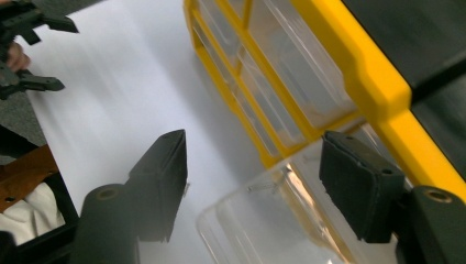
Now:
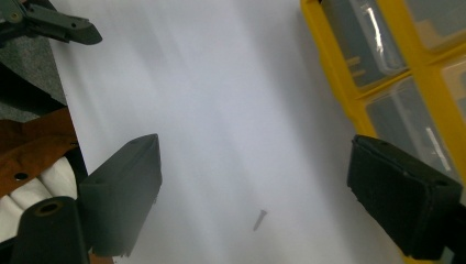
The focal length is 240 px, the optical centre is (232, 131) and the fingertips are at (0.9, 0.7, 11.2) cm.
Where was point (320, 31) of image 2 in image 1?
[207, 64]
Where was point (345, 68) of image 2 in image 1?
[225, 84]
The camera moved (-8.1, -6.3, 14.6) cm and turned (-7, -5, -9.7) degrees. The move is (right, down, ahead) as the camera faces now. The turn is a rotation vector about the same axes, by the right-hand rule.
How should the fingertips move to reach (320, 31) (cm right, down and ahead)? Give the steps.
Same point in image 1: (207, 64)
Lens distortion: small
Corrected for the turn = (207, 64) rotated by (7, 5, 9.7) degrees = (242, 30)
Disparity in x = 242 - 320 = -78 px
Pixels from centre = 242 - 232 = 10 px
Depth = (focal length * move right - pixels from centre * move ahead) / disparity = (240 * (-8.1) - 10 * 14.6) / (-78) = (-1944 - 146) / (-78) = -2090 / (-78) = 26.8 cm
Right of the camera ≈ 9.9 cm
Down from the camera ≈ -11.3 cm
Offset = (right, down, depth) - fingertips = (9.9, -11.3, 26.8) - (0.9, 0.7, 11.2) = (9.0, -12.0, 15.6) cm
Between the fingers? no
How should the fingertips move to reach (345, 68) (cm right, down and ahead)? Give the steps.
Same point in image 1: (225, 84)
Lens distortion: small
Corrected for the turn = (225, 84) rotated by (7, 5, 9.7) degrees = (257, 54)
Disparity in x = 257 - 345 = -88 px
Pixels from centre = 257 - 232 = 25 px
Depth = (focal length * move right - pixels from centre * move ahead) / disparity = (240 * (-8.1) - 25 * 14.6) / (-88) = (-1944 - 365) / (-88) = -2309 / (-88) = 26.2 cm
Right of the camera = (x - centre x) * depth / focal length = (345 - 232) * 26.2 / 240 = 12.3 cm
Down from the camera = (y - centre y) * depth / focal length = (68 - 131) * 26.2 / 240 = -6.9 cm
Offset = (right, down, depth) - fingertips = (12.3, -6.9, 26.2) - (0.9, 0.7, 11.2) = (11.4, -7.6, 15.0) cm
Between the fingers? no
